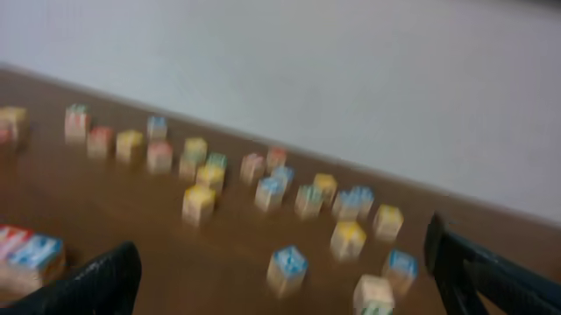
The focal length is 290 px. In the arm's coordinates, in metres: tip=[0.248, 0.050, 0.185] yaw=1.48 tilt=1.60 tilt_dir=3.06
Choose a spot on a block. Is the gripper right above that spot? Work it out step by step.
Block: at (287, 269)
Going straight down, the gripper lands: below the picture
Offset right in the picture ≈ 0.039 m
Offset up in the picture ≈ 0.146 m
Picture right, in the arm's axes = (cos(yaw), sin(yaw)) = (cos(1.48), sin(1.48)) = (0.091, 0.996)
Picture up, in the arm's axes = (-sin(yaw), cos(yaw)) = (-0.996, 0.091)
Move = offset right × picture right + offset up × picture up = 0.039 × (0.091, 0.996) + 0.146 × (-0.996, 0.091) = (-0.142, 0.052) m
New position = tip + move = (0.248, 0.050) + (-0.142, 0.052) = (0.106, 0.102) m
Distance to move = √((-0.142)² + 0.052²) = 0.151 m
Lined up (within 0.02 m)? 0.151 ≥ 0.02, so no
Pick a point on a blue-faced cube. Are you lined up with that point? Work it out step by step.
Blue-faced cube: at (400, 270)
Going straight down, the gripper lands: below the picture
Offset right in the picture ≈ 0.173 m
Offset up in the picture ≈ 0.175 m
Picture right, in the arm's axes = (cos(yaw), sin(yaw)) = (cos(1.48), sin(1.48)) = (0.091, 0.996)
Picture up, in the arm's axes = (-sin(yaw), cos(yaw)) = (-0.996, 0.091)
Move = offset right × picture right + offset up × picture up = 0.173 × (0.091, 0.996) + 0.175 × (-0.996, 0.091) = (-0.159, 0.188) m
New position = tip + move = (0.248, 0.050) + (-0.159, 0.188) = (0.089, 0.238) m
Distance to move = √((-0.159)² + 0.188²) = 0.246 m
Lined up (within 0.02 m)? 0.246 ≥ 0.02, so no
